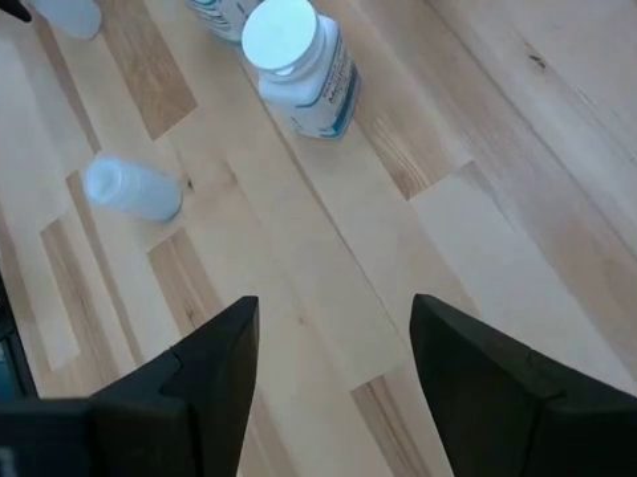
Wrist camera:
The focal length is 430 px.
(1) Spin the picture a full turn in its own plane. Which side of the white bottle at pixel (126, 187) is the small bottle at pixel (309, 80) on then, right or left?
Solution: right
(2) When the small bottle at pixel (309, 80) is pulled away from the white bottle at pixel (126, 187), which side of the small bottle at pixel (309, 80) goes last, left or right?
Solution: left
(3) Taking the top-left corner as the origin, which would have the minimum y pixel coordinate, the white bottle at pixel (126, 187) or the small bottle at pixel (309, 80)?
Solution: the small bottle
